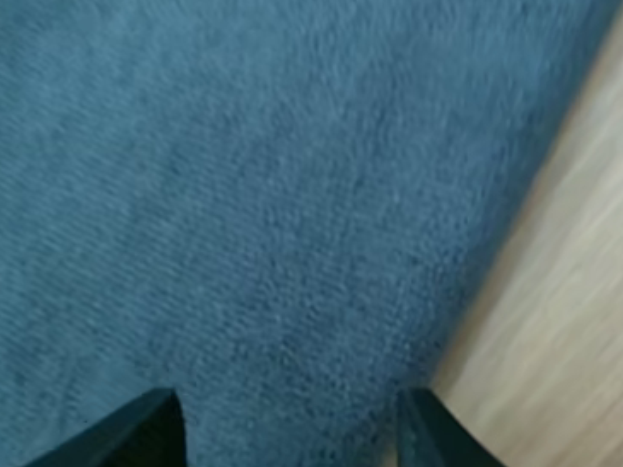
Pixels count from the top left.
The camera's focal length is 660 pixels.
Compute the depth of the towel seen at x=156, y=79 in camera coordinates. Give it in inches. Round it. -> 7 inches
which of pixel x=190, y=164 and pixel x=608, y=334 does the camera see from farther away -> pixel x=190, y=164
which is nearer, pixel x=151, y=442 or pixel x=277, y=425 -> pixel x=151, y=442
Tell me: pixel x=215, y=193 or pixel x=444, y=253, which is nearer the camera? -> pixel x=444, y=253
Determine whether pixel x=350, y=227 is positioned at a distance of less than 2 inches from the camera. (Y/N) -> N
